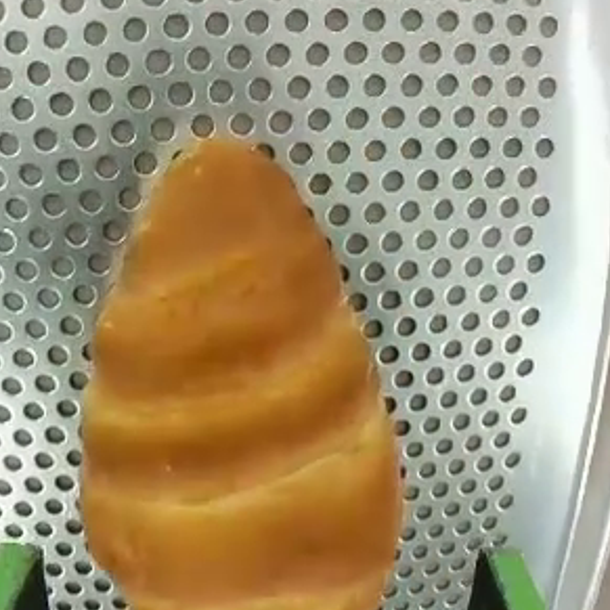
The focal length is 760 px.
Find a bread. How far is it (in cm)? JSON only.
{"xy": [240, 422], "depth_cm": 13.7}
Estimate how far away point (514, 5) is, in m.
0.147
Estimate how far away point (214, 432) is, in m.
0.137
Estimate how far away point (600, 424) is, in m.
0.191
